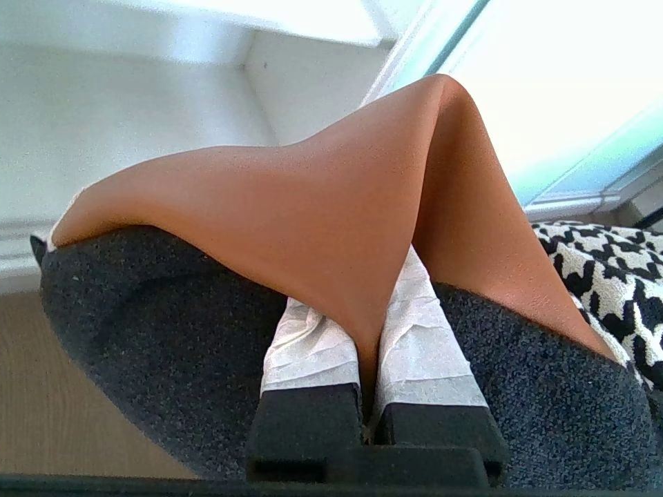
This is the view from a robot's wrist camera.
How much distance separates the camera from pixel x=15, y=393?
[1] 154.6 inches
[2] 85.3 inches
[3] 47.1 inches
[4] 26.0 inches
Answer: [4]
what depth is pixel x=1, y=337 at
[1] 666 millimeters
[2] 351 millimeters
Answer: [1]
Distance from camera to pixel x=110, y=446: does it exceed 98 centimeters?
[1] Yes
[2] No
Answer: [2]
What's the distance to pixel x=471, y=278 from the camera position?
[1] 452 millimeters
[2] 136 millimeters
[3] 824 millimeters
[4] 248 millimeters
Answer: [2]
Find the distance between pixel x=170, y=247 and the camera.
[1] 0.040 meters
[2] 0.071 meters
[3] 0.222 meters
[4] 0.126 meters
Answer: [4]
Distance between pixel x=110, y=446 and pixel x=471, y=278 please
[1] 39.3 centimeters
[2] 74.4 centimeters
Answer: [2]
